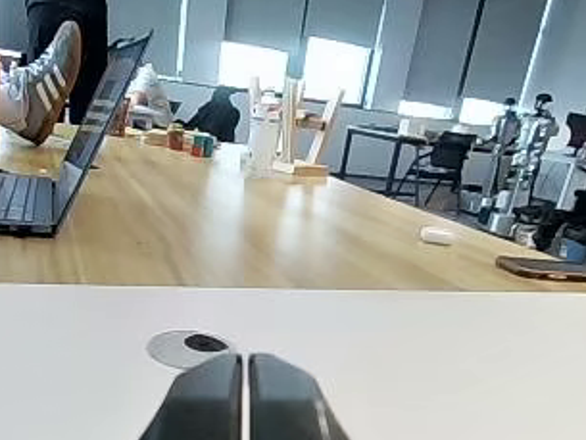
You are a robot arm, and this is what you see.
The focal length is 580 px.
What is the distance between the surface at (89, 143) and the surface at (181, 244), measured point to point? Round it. ~8 in
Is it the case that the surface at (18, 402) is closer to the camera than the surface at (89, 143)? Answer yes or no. Yes
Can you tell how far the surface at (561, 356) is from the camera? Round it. ~17 in
